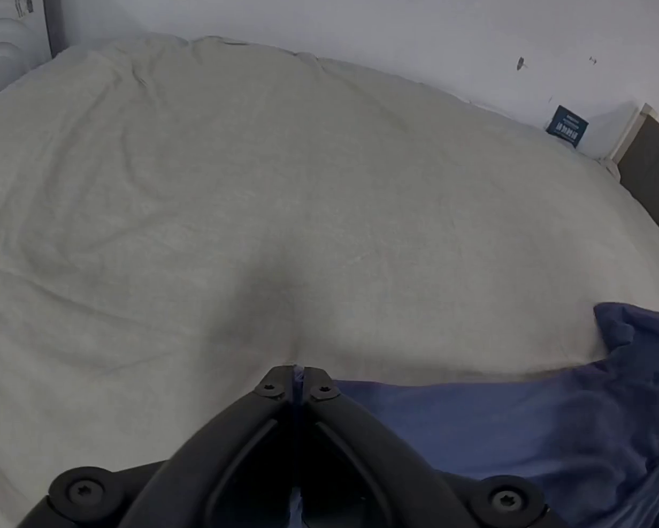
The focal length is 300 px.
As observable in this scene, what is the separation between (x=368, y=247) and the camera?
314 mm

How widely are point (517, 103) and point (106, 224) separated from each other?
3.716ft

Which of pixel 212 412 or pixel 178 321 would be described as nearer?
pixel 212 412

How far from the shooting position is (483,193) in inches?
17.16

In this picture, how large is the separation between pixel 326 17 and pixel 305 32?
0.076 meters

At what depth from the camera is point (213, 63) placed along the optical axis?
1.759 feet

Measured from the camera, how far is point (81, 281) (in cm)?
21.3

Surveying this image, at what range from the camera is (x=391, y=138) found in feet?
1.535

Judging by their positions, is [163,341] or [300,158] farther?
[300,158]

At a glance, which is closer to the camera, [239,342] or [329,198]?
[239,342]

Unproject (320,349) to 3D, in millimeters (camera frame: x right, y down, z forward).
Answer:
(-7, 69, 240)

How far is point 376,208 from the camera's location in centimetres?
35.1

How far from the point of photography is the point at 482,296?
1.022 ft

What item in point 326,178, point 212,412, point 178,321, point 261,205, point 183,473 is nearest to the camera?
point 183,473

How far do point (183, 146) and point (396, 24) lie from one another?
723mm

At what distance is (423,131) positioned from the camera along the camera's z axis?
1.709 feet

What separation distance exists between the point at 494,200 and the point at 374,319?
1.025 feet

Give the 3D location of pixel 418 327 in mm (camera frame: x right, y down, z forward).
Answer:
(82, 59, 271)

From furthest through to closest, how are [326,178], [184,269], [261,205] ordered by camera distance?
[326,178] > [261,205] > [184,269]

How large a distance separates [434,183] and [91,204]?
443 mm

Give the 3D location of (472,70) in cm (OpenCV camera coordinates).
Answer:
(45.5, -57.4, 74.5)

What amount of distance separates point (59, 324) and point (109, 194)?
0.519 ft

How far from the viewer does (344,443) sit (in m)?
0.069
